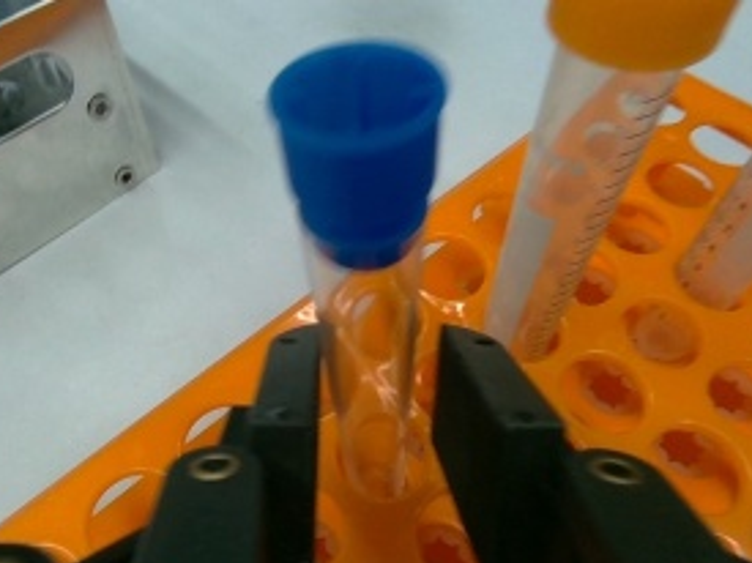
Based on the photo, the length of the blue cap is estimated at 0.019 meters.
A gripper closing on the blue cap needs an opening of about 0.013 meters.
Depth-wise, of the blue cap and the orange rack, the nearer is the blue cap.
